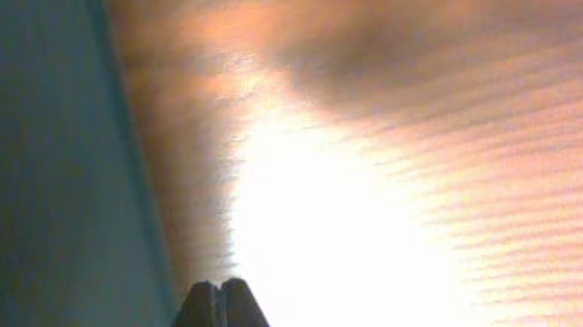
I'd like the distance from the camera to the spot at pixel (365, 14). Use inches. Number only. 5.4
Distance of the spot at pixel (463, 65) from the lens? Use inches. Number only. 5.4
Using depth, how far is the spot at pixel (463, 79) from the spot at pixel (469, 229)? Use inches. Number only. 1.7
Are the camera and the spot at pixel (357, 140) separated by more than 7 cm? Yes
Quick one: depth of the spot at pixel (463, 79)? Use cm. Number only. 13.8
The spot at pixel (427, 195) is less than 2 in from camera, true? No
